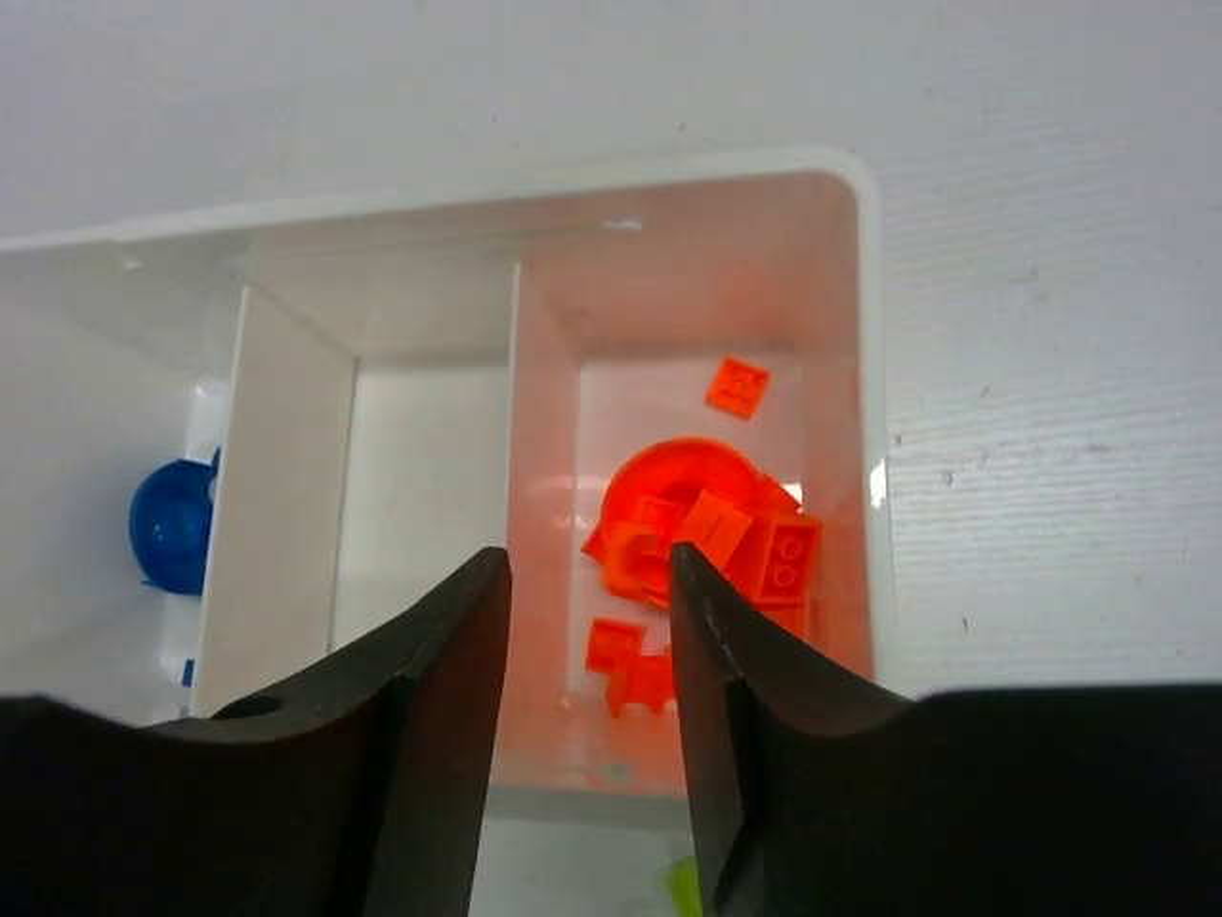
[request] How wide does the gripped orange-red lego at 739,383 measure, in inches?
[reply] 0.6 inches
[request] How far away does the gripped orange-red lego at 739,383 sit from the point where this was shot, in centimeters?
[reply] 24.9 centimeters
